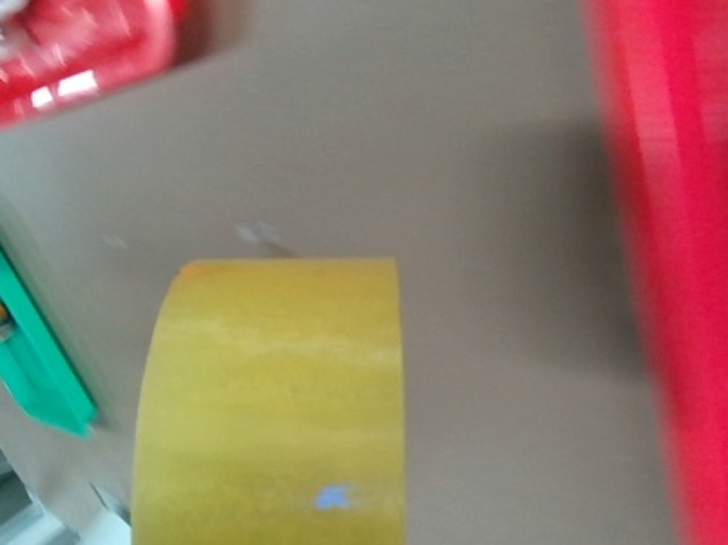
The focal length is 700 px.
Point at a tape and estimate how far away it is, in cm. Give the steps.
Position in the image: (270, 435)
Opposite edges: (134, 497), (403, 490)
Span in pixels = sqrt((403 - 134)^2 + (497 - 490)^2) = 269 px
Physical span ≈ 4.8 cm
Depth = focal length * physical span / span in pixels = 700 * 4.8 / 269 = 12.5 cm
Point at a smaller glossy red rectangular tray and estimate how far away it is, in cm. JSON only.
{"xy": [102, 28], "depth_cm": 44.2}
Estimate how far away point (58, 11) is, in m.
0.47
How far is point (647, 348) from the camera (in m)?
0.31
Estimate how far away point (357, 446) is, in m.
0.12
